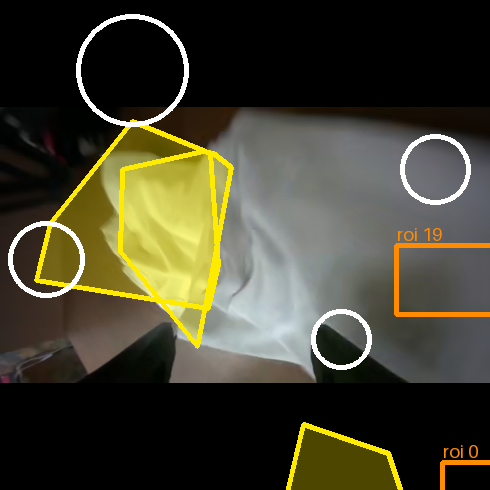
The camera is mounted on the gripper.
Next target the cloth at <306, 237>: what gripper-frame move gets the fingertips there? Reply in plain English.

0.041 meters to the right, 0.008 meters up and 0.077 meters forward.

